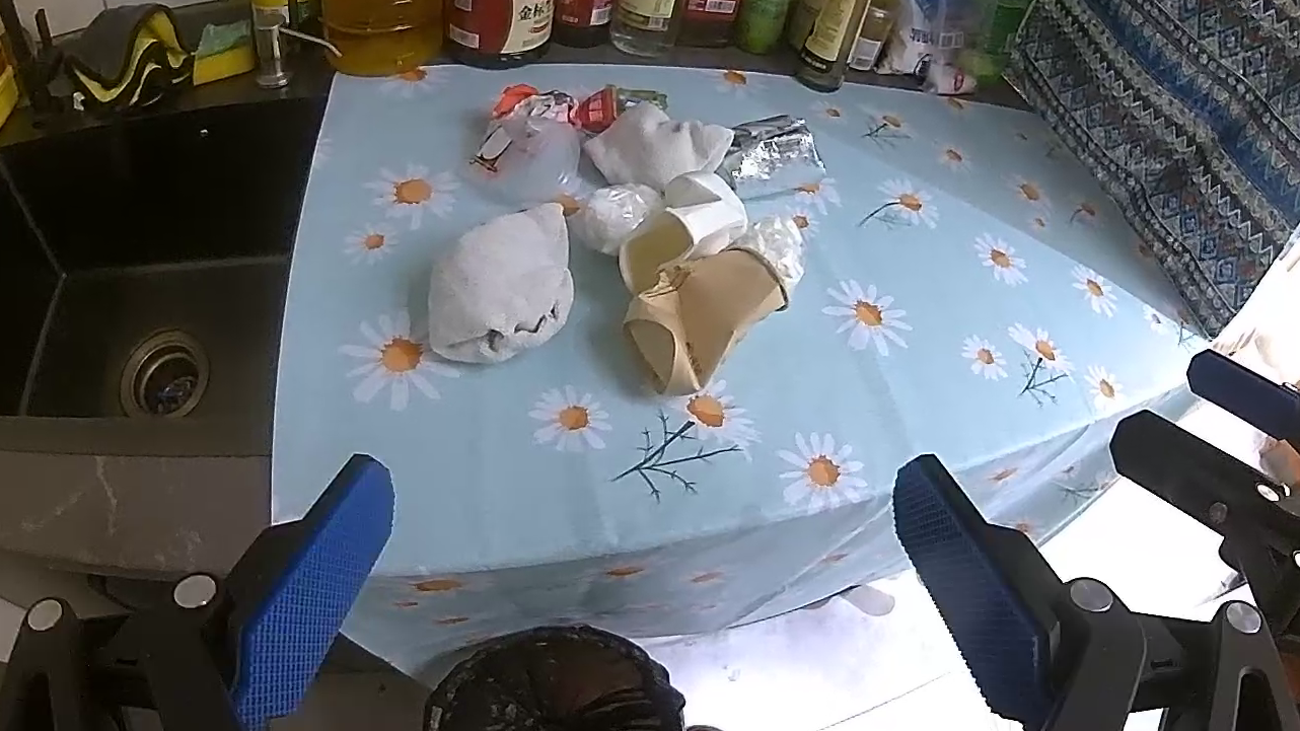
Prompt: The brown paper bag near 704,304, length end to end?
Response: about 8.2 centimetres

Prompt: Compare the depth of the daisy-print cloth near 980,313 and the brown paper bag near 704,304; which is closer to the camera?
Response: the brown paper bag

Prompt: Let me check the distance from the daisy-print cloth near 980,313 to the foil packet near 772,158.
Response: about 20.6 centimetres

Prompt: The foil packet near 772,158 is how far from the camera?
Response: about 43.4 centimetres

